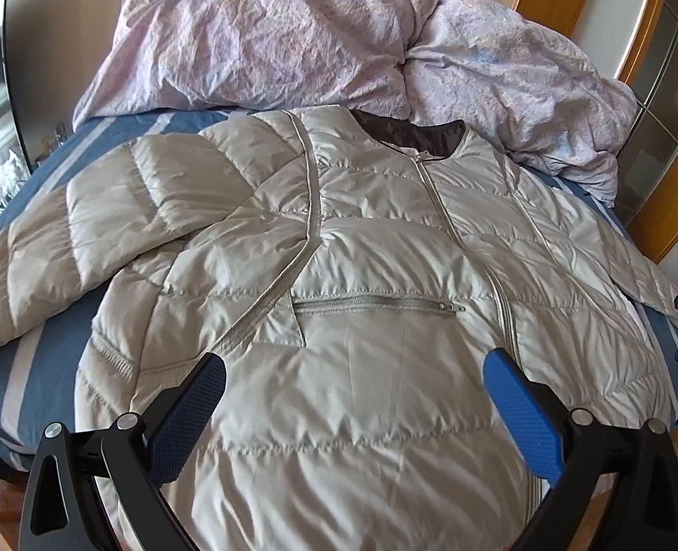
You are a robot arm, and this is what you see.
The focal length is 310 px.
the surface at (297, 265) depth from viewpoint - 222mm
the surface at (537, 288) depth from viewpoint - 260mm
the surface at (129, 87) depth from viewpoint - 379mm
the surface at (227, 344) depth from viewpoint - 186mm
